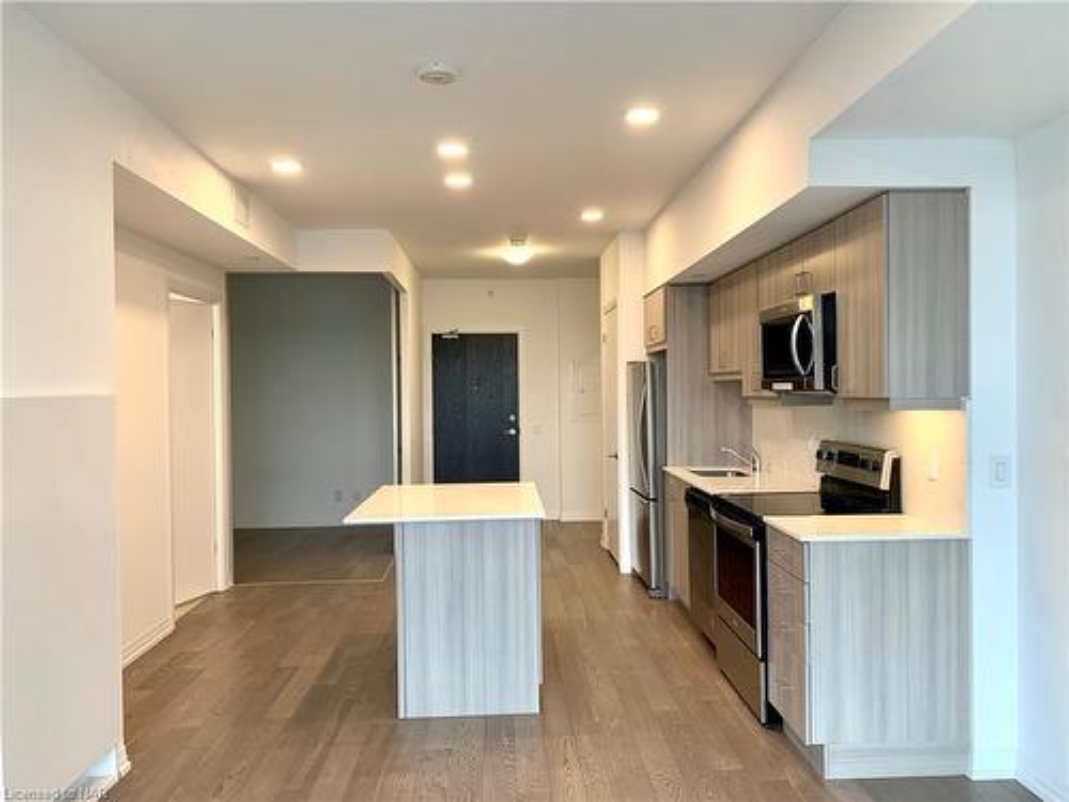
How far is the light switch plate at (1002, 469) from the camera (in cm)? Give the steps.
Edge pixels: (1001, 454), (1001, 487)
True size: about 11.8 cm
Size in pixels = 487 - 454 = 33 px
Focal length: about 800 px
Distance = focal length * true size / size in pixels = 800 * 11.8 / 33 = 286.1 cm
